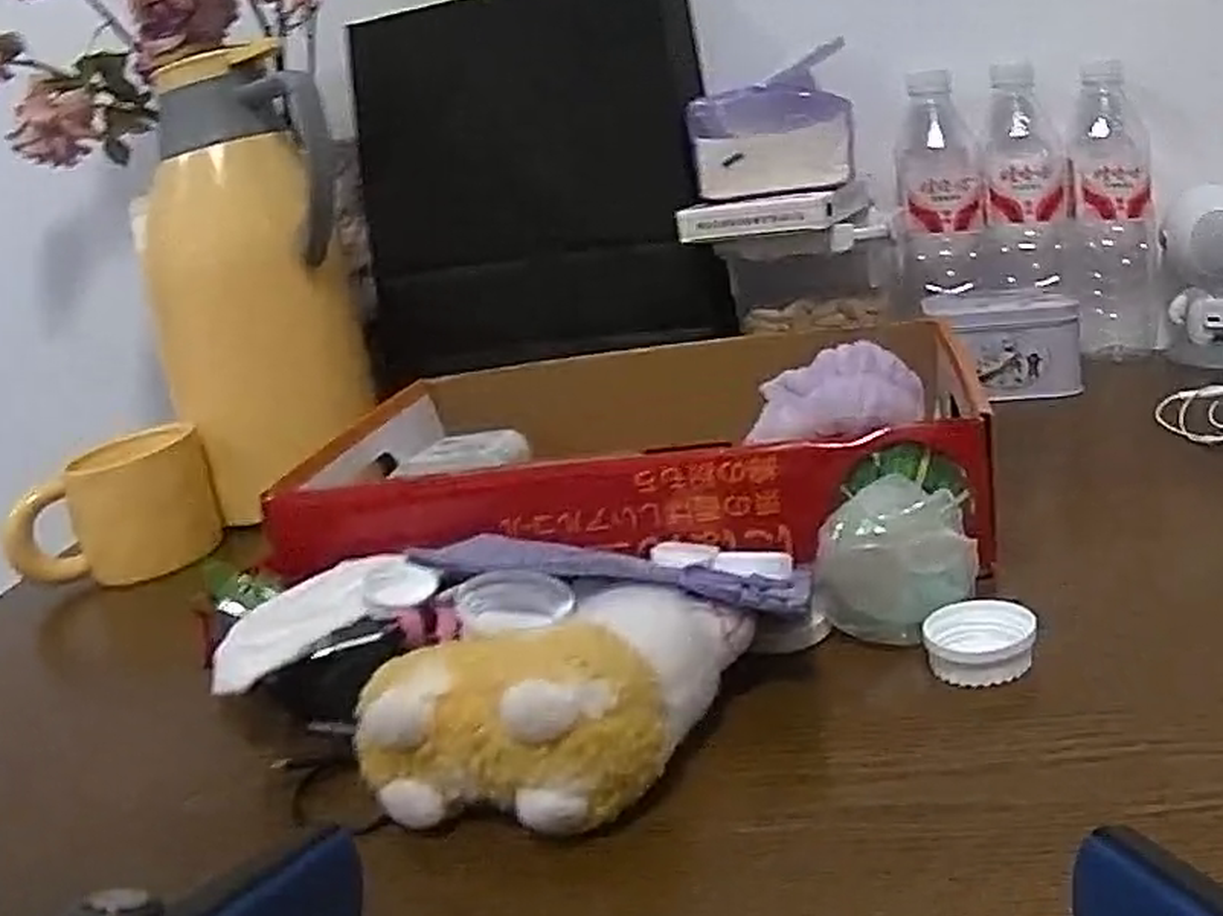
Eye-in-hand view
Q1. In the real world, how wide is the yellow plush toy?
A1. 2.4 inches wide.

Q2. Which is nearer in depth, the purple cloth located at [487, 550] or the yellow plush toy?
A2. The yellow plush toy sits closer.

Q3. Not the pixel distance, the real one: how far is the black bag located at [520, 125] from the yellow plush toy located at [554, 723]?
A3. My estimate is 21.6 inches.

Q4. how long is the yellow plush toy
A4. Approximately 4.8 inches.

